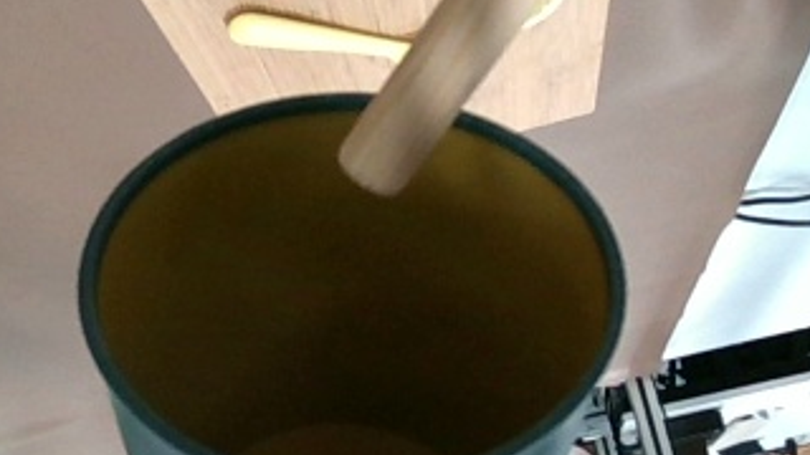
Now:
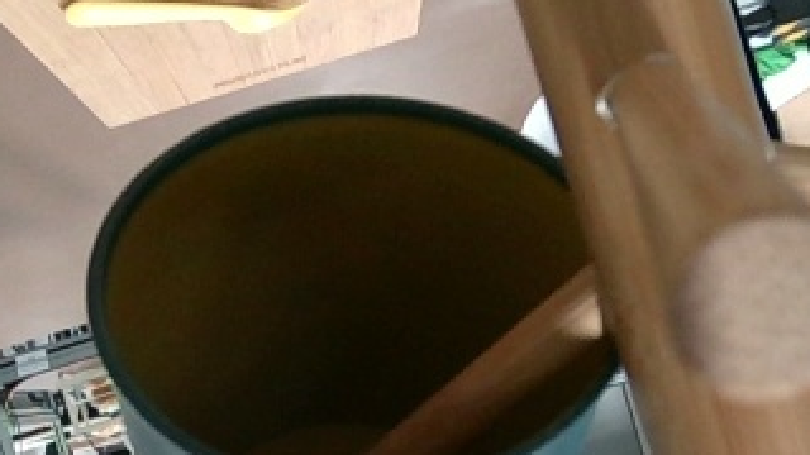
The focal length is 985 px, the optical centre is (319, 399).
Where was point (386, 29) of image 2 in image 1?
[561, 99]
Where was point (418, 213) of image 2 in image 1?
moved
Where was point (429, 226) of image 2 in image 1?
moved
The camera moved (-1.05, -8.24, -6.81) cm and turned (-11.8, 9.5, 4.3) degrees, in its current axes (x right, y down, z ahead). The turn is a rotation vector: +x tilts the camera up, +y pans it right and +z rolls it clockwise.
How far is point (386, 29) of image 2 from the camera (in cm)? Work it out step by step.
Same point in image 1: (561, 99)
Lens distortion: small
Without the rotation = (561, 99) rotated by (11.8, -9.5, -4.3) degrees = (374, -143)
Shift in y = -143 − 29 = -172 px
Pixels from centre = -143 − 399 = -542 px
Depth = (focal length × move down − pixels from centre × move ahead) / shift = (985 × (-8.24) − (-542) × (-6.81)) / (-172) = (-8116.4 − 3691.02) / (-172) = -11807.42 / (-172) = 68.6 cm
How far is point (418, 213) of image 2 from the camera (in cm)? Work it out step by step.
Same point in image 1: it moved, so can't triangulate
Depth ≈ 18.4 cm
